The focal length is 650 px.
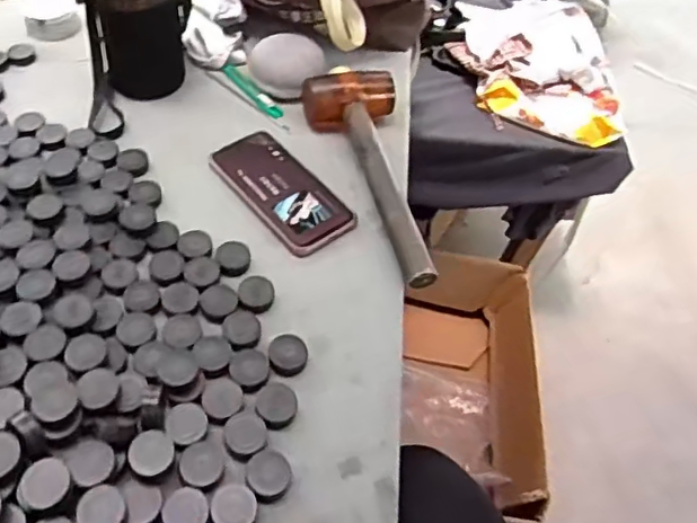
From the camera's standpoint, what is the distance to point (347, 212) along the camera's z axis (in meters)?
0.652

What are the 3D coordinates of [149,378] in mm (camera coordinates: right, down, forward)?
(-159, 92, 511)

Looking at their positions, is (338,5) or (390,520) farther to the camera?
(338,5)

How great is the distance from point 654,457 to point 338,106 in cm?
107.1

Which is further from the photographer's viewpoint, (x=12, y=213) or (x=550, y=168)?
(x=550, y=168)

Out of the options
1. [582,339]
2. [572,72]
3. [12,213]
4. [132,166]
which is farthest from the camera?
[582,339]

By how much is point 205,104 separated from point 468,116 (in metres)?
0.507

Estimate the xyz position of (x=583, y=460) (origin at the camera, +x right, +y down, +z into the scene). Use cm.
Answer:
(37.1, 31.4, 112.3)

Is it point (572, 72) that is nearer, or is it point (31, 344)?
point (31, 344)

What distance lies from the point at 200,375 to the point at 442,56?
0.807 m

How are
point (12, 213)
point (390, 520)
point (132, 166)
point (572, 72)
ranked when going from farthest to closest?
point (572, 72) → point (132, 166) → point (12, 213) → point (390, 520)

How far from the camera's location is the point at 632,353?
55.31 inches

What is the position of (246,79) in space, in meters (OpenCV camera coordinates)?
(-0.125, -0.222, 0.762)

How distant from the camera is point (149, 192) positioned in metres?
0.634

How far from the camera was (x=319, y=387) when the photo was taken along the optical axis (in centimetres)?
54.2

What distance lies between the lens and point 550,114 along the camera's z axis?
1.051 metres

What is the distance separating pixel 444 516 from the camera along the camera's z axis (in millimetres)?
537

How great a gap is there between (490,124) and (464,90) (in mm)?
76

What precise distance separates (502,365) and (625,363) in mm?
336

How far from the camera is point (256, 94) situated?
2.446 ft

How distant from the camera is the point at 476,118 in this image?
1069mm

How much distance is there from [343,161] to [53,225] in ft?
0.997

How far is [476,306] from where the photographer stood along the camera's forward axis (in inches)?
52.61
